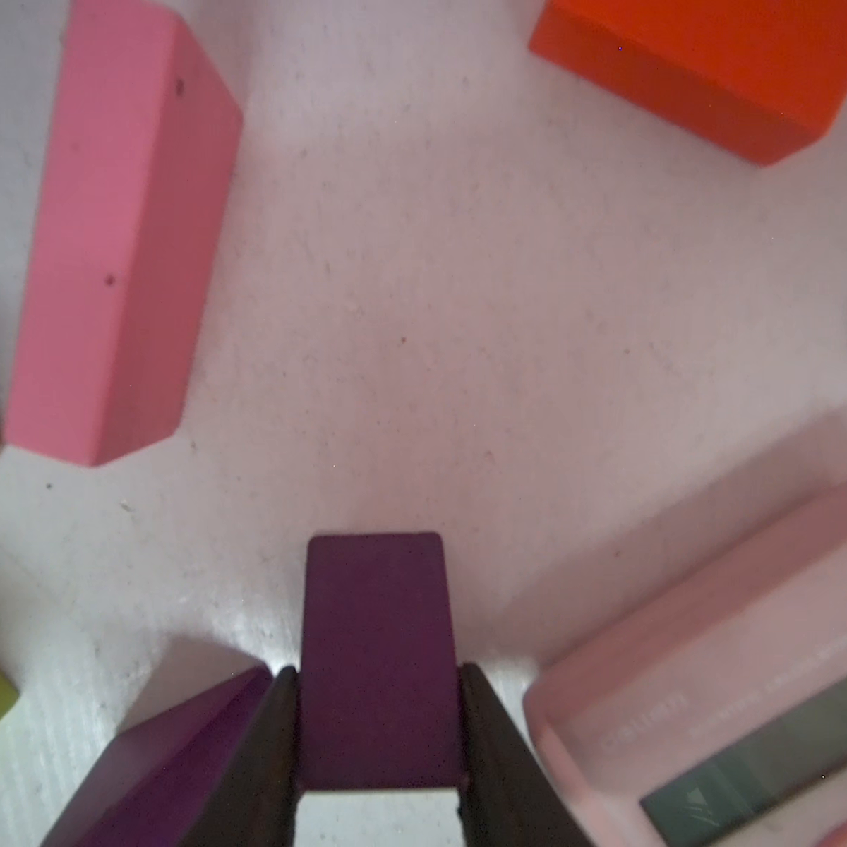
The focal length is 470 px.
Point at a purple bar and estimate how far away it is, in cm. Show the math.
Position in the image: (379, 651)
Edges: (302, 664), (454, 659)
Apparent span = sqrt((454 - 302)**2 + (664 - 659)**2) = 152 px
Physical span ~ 2.8 cm
Depth = focal length * physical span / apparent span = 470 * 2.8 / 152 = 8.7 cm
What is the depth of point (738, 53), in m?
0.077
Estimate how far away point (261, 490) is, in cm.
10.4
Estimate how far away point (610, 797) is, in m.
0.094
